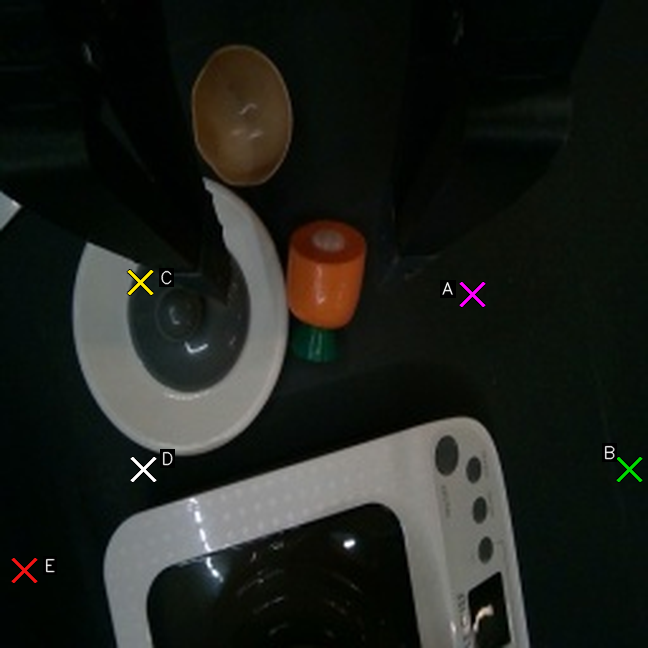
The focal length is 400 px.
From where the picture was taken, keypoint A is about 8.1 inches away.
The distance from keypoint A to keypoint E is 10.2 inches.
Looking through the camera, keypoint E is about 8.2 inches away.
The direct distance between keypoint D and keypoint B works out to 10.3 inches.
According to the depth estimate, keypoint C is 7.5 inches from the camera.
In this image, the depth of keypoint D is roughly 8.1 inches.
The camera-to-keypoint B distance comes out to 8.5 inches.
